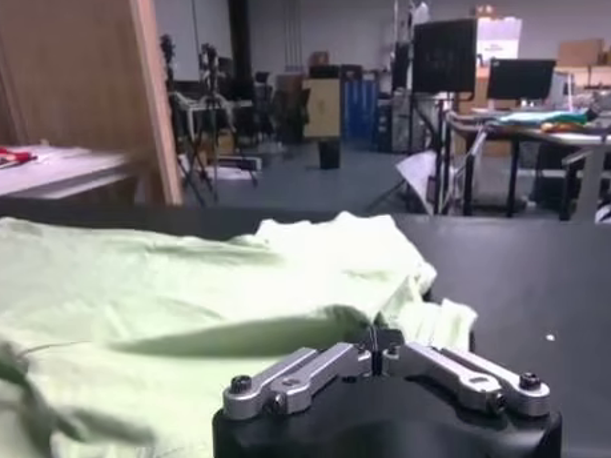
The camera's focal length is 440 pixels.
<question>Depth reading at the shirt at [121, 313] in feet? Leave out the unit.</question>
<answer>1.1</answer>
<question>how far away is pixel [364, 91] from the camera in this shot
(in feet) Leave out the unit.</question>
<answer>24.3</answer>
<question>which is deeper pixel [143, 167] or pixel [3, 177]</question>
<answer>pixel [143, 167]</answer>
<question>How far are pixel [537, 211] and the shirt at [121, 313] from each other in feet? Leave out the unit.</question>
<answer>11.7</answer>
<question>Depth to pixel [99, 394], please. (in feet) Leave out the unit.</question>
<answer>0.8</answer>
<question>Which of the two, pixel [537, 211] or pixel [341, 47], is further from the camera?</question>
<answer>pixel [341, 47]</answer>
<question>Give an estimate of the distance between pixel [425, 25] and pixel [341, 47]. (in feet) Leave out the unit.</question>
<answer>18.3</answer>
